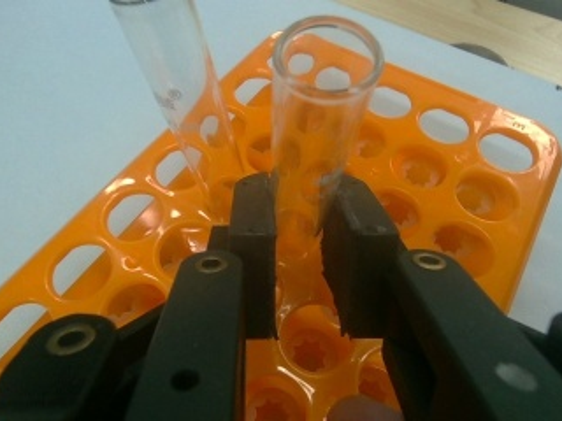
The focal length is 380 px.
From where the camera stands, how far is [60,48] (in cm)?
23.8

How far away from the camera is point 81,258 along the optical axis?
165 mm

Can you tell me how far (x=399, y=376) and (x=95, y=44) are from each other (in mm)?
259

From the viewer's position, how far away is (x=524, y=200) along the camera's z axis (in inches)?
4.85

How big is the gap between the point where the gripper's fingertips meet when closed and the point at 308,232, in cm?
1.9

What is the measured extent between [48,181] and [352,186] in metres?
0.16

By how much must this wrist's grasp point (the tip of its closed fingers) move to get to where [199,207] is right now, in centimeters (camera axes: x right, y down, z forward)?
(-3.2, -0.7, 0.9)

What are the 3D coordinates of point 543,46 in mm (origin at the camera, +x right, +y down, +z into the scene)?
(183, -114, 269)

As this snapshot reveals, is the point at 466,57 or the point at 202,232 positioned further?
the point at 466,57

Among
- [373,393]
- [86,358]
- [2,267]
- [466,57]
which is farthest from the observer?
[466,57]

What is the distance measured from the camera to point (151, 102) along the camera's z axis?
213 millimetres

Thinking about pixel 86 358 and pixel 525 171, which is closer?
pixel 86 358

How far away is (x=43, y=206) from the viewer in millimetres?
179

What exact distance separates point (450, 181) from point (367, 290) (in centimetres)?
6.6

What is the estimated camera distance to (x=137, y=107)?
211mm

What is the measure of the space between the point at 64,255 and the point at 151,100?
0.413 feet

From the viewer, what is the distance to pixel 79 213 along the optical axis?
12.1 centimetres

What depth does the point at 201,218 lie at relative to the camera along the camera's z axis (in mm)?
120

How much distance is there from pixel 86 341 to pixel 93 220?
6.9cm

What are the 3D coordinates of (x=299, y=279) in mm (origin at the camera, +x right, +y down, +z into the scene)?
(5, 18, 100)

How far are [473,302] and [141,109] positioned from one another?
19.7cm

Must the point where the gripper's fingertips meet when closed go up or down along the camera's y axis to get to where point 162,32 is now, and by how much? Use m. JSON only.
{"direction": "up", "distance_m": 0.040}

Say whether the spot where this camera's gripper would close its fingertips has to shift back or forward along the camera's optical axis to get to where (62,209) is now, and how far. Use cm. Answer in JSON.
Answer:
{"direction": "forward", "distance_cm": 6.5}

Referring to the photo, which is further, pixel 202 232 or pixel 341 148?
pixel 202 232

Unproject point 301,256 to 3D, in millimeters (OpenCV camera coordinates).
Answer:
(5, 12, 99)

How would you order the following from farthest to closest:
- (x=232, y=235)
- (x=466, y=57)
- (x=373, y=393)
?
1. (x=466, y=57)
2. (x=373, y=393)
3. (x=232, y=235)

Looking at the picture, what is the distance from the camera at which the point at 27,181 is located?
0.19 m
